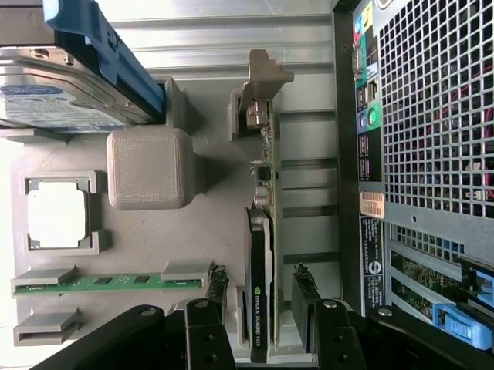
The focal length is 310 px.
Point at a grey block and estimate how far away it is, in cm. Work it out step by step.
Pixel: (150, 169)
Endpoints: (107, 169), (193, 167)
Size in the image = √((193 − 107)² + (169 − 167)²) = 86 px
True size ≈ 3.0 cm
Distance = focal length × true size / size in the image = 310 × 3.0 / 86 = 10.8 cm
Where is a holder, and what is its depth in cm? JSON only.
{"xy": [187, 270], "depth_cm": 23.1}
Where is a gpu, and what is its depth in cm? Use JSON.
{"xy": [261, 231], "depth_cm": 17.3}
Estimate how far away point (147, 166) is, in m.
0.106
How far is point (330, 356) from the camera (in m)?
0.076
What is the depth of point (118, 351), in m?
0.083
